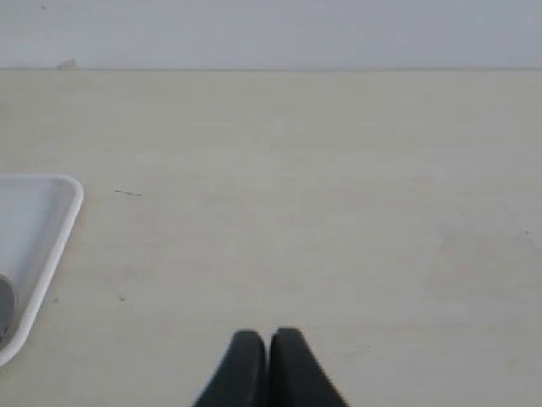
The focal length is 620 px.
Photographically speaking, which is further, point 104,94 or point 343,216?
point 104,94

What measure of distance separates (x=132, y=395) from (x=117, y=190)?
19.8cm

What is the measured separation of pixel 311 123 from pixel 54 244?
0.845 feet

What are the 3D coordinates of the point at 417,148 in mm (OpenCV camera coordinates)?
(124, -46, 525)

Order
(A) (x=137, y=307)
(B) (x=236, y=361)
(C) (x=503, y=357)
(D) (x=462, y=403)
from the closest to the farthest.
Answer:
1. (B) (x=236, y=361)
2. (D) (x=462, y=403)
3. (C) (x=503, y=357)
4. (A) (x=137, y=307)

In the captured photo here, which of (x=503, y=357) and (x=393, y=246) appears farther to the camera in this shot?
(x=393, y=246)

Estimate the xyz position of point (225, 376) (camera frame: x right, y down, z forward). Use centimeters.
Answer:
(-0.7, 2.7, 9.6)

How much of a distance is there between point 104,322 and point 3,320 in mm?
57

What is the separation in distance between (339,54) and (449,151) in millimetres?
191

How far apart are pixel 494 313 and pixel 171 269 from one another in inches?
7.94

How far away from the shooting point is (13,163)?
51.3 centimetres

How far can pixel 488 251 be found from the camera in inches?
16.23

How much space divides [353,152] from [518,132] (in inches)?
5.94

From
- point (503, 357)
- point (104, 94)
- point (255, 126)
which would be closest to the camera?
point (503, 357)

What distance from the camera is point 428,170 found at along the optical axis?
0.50 m

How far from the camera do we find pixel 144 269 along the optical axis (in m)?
0.40

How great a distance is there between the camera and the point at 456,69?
659 millimetres

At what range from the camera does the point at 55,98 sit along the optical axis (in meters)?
0.62

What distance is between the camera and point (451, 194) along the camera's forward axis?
1.536ft

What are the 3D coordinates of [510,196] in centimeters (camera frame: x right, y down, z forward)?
(17.9, -0.5, 46.6)

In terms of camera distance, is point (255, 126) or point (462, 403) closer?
point (462, 403)

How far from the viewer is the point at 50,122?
1.881 feet

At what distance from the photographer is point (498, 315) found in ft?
1.19
